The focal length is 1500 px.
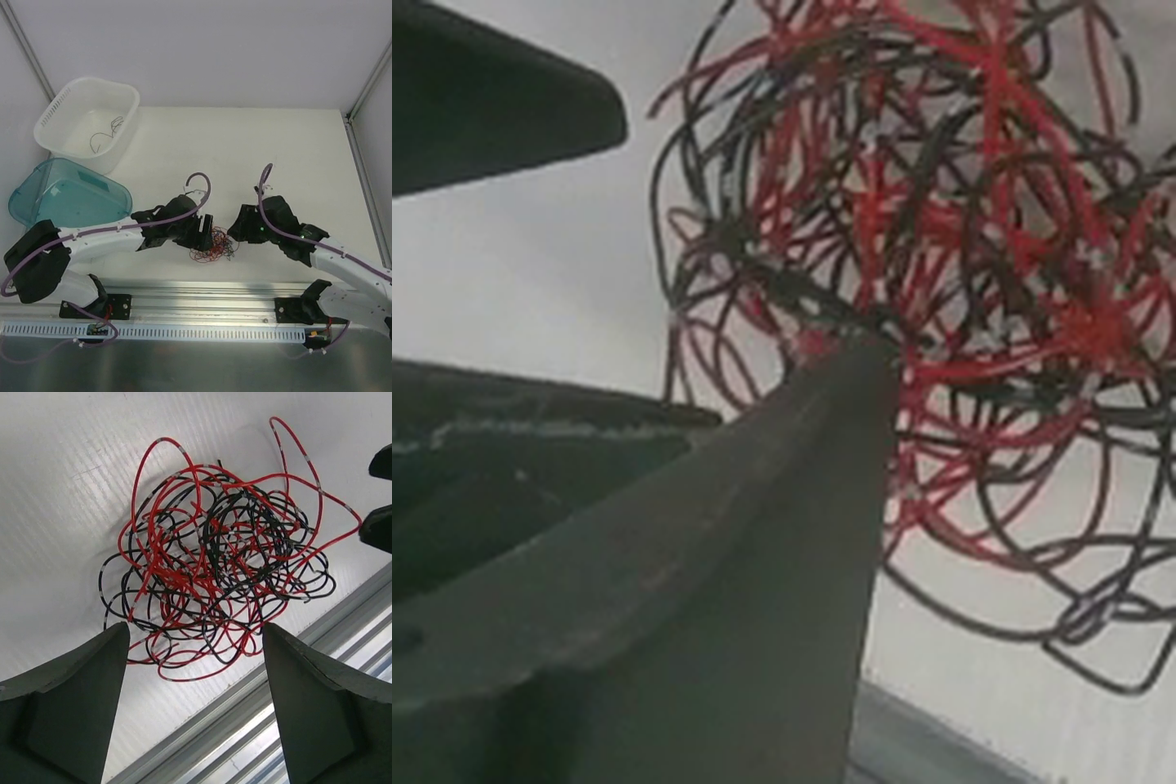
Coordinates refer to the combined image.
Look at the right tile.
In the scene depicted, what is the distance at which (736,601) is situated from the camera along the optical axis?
0.312 feet

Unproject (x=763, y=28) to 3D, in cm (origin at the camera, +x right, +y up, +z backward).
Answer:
(-0.4, 6.5, -27.1)

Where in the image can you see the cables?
(985, 251)

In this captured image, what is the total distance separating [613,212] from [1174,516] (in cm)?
13.3

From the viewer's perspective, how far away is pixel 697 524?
10.0 centimetres

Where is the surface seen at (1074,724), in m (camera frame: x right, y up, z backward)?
(0.051, -0.058, -0.264)

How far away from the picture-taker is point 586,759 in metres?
0.070

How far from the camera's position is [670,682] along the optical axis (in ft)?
0.272

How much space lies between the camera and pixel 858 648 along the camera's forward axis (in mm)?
136

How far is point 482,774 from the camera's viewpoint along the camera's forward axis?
60mm

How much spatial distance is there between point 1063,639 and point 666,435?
0.321 ft

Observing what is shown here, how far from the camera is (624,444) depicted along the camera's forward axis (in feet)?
0.622

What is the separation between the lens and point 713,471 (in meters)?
0.111

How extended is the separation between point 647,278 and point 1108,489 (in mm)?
109
